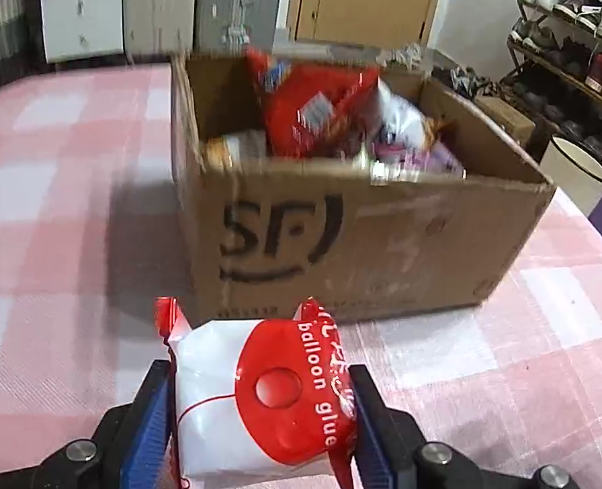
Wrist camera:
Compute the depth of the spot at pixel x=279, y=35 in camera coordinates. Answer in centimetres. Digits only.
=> 261.0
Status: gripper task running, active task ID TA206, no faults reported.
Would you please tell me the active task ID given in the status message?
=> TA206
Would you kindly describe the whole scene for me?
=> A gripper with dark and blue fingers is holding a red and white packet in front of a cardboard box. The box is open and filled with colourful packages, and it rests on a pink and white surface. Cabinets and a rack of shoes can be seen in the background.
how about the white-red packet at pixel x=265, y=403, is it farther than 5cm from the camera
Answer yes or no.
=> yes
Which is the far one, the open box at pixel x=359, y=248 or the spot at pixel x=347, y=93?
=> spot at pixel x=347, y=93
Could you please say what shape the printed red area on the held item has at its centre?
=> A small circle
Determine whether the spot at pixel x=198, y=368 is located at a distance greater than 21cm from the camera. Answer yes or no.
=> no
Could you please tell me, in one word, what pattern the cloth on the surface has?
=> Checkered
